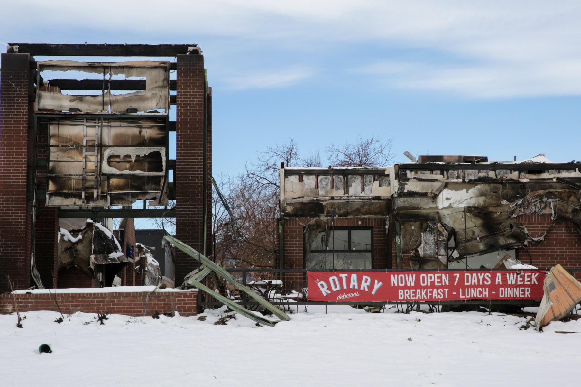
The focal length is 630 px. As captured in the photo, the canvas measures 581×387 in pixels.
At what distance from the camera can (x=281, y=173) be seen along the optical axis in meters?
19.1

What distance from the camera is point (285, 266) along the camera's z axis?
1916cm

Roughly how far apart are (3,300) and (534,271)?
12.9 metres

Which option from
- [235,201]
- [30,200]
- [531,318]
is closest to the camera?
[531,318]

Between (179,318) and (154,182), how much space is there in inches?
180

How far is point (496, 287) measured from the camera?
1582 centimetres

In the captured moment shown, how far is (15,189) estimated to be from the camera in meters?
17.3

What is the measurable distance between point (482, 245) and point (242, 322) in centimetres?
817

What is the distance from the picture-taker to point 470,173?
18.9 m

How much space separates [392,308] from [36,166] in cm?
1053

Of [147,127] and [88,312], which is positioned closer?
[88,312]

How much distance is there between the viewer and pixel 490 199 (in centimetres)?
1878

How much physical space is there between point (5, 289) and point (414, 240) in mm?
11488

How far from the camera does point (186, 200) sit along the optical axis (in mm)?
17198

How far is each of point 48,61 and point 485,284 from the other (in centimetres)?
1327

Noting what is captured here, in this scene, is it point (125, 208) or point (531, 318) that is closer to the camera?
point (531, 318)

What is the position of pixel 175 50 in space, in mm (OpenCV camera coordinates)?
(-3243, -4034, 17794)

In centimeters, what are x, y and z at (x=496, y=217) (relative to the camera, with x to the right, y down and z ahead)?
(612, 71, 1879)

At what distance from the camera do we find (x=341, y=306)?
16365 millimetres

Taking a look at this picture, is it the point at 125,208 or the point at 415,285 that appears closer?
the point at 415,285

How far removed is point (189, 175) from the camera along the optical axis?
17.3 meters

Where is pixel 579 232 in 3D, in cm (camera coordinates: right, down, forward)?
(861, 117, 1882)

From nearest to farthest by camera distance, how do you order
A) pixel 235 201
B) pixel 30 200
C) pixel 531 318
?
pixel 531 318 → pixel 30 200 → pixel 235 201
